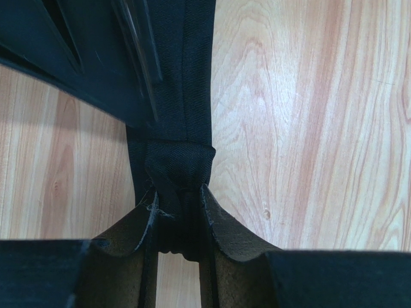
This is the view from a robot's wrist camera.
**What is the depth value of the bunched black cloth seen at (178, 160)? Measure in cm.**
14.2 centimetres.

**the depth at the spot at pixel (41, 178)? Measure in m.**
0.153 metres.

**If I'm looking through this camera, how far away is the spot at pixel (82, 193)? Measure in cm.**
15.4 centimetres.

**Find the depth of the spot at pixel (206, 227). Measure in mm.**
103 millimetres.

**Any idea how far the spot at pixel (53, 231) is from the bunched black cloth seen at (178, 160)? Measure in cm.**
8.6 centimetres.

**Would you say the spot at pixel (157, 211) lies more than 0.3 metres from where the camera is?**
No.

